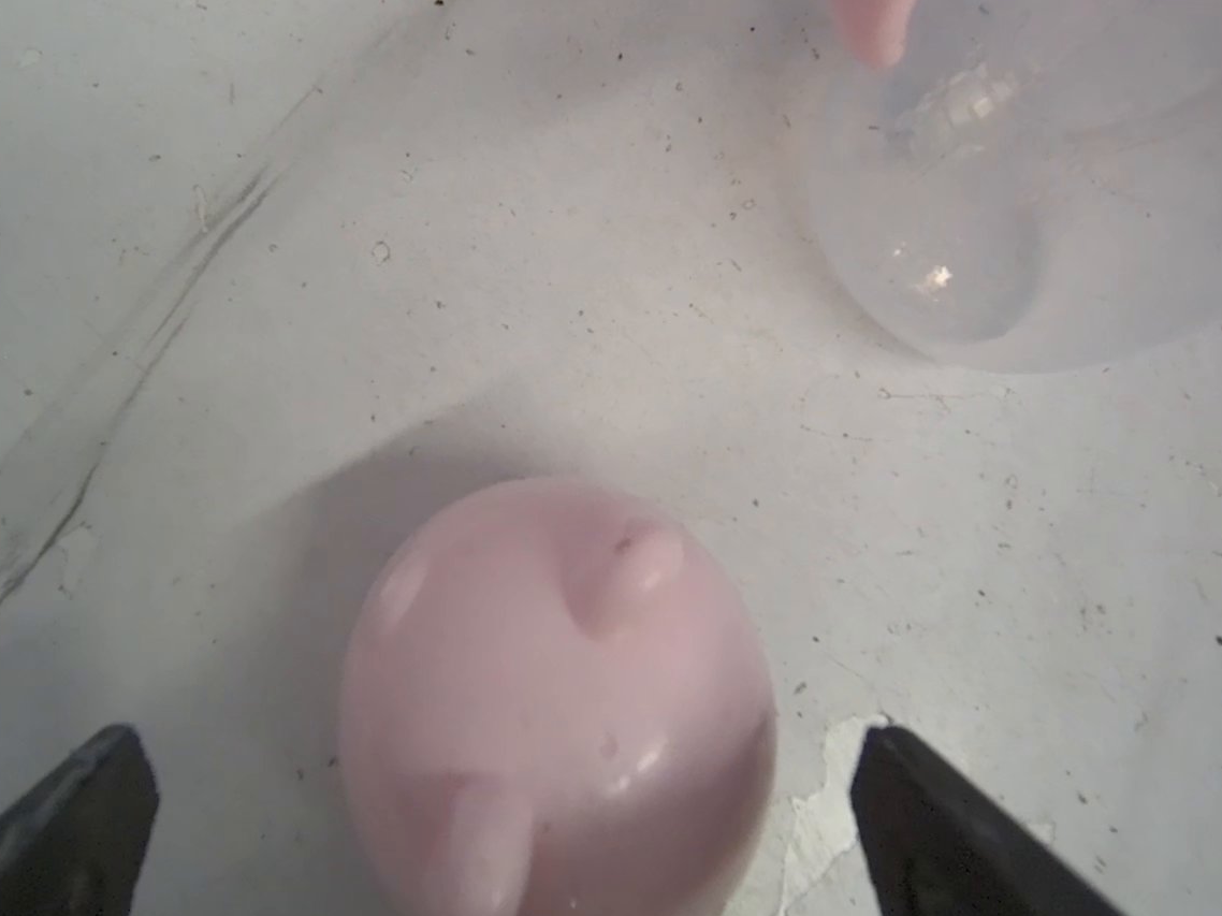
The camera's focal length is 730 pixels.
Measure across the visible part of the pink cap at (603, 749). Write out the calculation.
Real size ~ 6.0 cm
Endpoints: (343, 666), (769, 802)
Size in pixels = sqrt((769 - 343)**2 + (802 - 666)**2) = 447 px
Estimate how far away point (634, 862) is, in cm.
8.5
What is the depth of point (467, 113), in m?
0.162
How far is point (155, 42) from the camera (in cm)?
15.8
